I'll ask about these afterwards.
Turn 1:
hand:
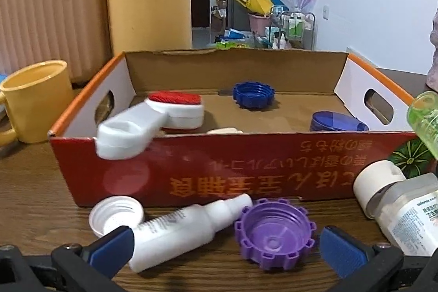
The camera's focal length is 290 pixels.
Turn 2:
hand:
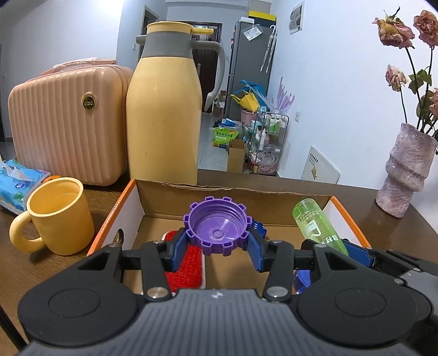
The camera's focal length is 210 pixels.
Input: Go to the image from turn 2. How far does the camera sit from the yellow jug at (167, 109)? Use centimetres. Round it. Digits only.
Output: 30
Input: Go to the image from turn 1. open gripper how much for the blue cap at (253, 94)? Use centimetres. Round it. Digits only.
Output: 5
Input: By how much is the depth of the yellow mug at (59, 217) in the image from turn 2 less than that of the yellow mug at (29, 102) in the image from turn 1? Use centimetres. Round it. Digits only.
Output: 8
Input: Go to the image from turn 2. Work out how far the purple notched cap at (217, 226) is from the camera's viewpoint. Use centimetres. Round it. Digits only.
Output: 16
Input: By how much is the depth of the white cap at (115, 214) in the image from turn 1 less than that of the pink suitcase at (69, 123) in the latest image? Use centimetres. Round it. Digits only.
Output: 8
